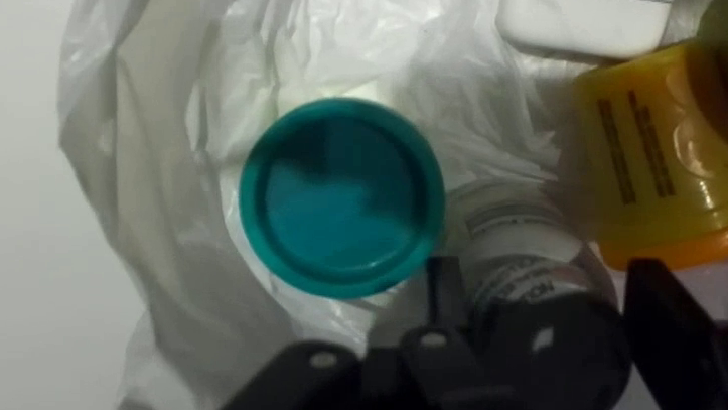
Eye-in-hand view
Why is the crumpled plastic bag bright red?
It isn't red; it's white.
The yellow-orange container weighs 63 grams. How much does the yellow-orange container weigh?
The yellow-orange container weighs 63 grams.
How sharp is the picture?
Rather soft and blurry
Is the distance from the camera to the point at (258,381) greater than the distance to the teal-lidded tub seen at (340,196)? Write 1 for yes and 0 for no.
0
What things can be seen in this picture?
A round teal lid or container, a crumpled white plastic bag, a yellow-orange container, a clear bottle with a label, a white object at the top edge and black gripper parts.
